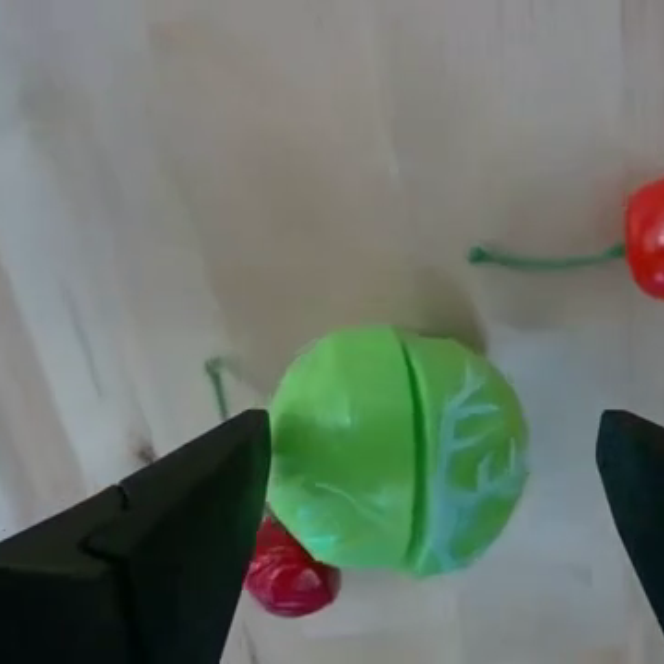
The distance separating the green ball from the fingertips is 1.4 centimeters.
